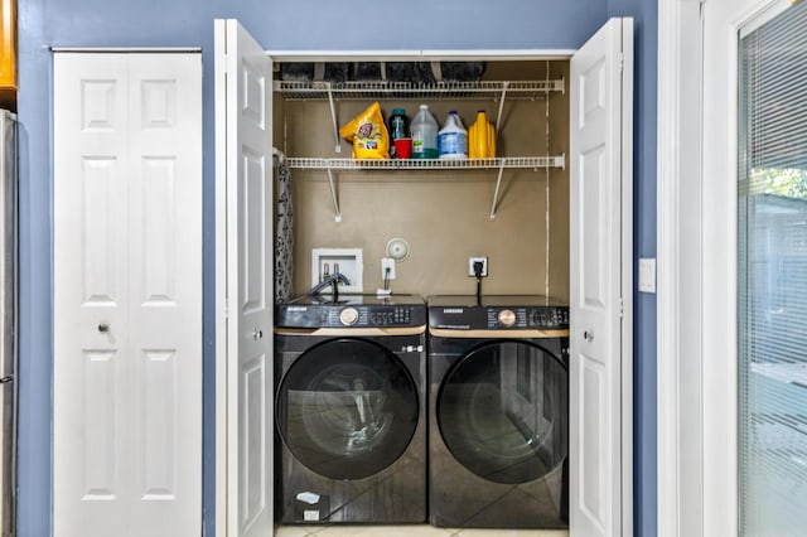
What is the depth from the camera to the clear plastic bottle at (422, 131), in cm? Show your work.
Edges: (424, 104), (424, 159)
True span across the line of sight ~ 27.6 cm
Apparent span = 159 - 104 = 55 px
Focal length ~ 530 px
Distance = focal length * true span / apparent span = 530 * 27.6 / 55 = 266.0 cm
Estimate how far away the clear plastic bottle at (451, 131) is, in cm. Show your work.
Edges: (453, 110), (452, 159)
True span across the line of sight ~ 24.2 cm
Apparent span = sqrt((453 - 452)**2 + (159 - 110)**2) = 49 px
Distance = focal length * true span / apparent span = 530 * 24.2 / 49 = 261.8 cm
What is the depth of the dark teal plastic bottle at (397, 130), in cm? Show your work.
Edges: (397, 107), (400, 158)
True span across the line of sight ~ 25.8 cm
Apparent span = sqrt((400 - 397)**2 + (158 - 107)**2) = 51 px
Distance = focal length * true span / apparent span = 530 * 25.8 / 51 = 268.1 cm
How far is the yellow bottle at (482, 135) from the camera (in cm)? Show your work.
Edges: (481, 110), (482, 159)
True span across the line of sight ~ 24.6 cm
Apparent span = sqrt((482 - 481)**2 + (159 - 110)**2) = 49 px
Distance = focal length * true span / apparent span = 530 * 24.6 / 49 = 266.1 cm
